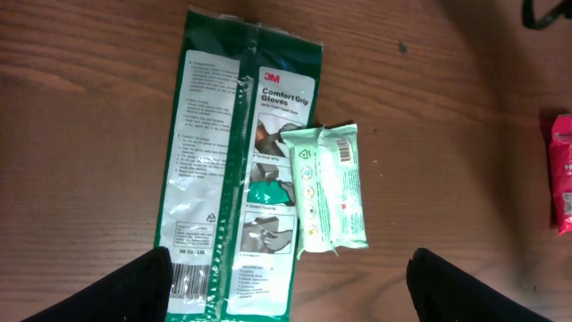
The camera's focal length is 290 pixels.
the surface at (316, 98) distance to camera: 12 in.
the surface at (445, 258) depth: 14 in.
the surface at (422, 277) to the surface at (31, 229) straight line: 12 in.
closer one (the surface at (138, 115), the surface at (535, 302)): The surface at (138, 115).
depth gap the surface at (22, 284) vs the surface at (422, 277): 6 in.
depth to the surface at (31, 229): 9 in.
